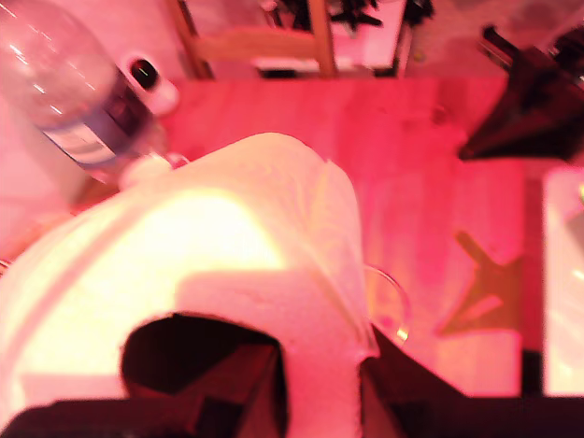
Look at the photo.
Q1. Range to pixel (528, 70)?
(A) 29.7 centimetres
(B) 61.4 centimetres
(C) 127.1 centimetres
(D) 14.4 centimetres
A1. A

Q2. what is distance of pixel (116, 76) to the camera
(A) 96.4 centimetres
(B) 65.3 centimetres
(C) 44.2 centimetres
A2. B

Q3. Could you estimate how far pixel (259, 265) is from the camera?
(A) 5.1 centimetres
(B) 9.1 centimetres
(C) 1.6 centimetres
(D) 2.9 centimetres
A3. B

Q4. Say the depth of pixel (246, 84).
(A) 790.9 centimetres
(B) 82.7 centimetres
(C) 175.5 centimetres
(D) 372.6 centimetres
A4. B

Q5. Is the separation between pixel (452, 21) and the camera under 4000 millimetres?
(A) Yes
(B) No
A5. A

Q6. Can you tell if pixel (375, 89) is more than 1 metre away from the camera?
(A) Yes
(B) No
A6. B

